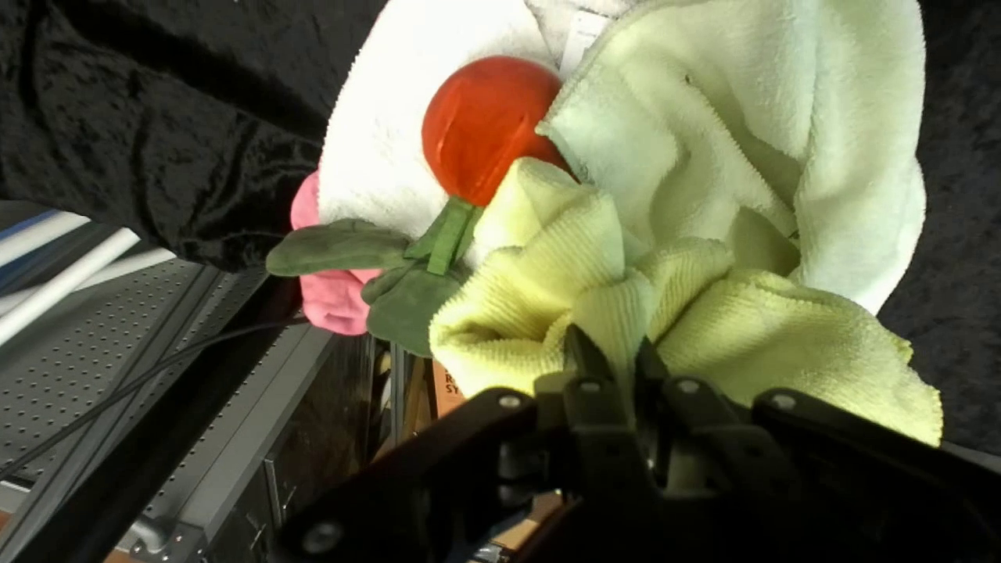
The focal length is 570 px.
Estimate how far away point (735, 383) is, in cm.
15.7
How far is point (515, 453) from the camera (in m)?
0.118
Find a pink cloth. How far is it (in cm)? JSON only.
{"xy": [335, 310], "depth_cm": 35.5}
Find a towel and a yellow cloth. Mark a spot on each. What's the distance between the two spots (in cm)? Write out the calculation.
Towel: at (735, 118), depth ~ 24.7 cm
Yellow cloth: at (748, 331), depth ~ 16.5 cm
Offset in the image plane ~ 9.0 cm
Depth offset = 24.7 - 16.5 = 8.2 cm
Distance = sqrt(offset in the image plane**2 + depth offset**2) = sqrt(9.0**2 + 8.2**2) = 12.2 cm
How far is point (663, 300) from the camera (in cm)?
17.3
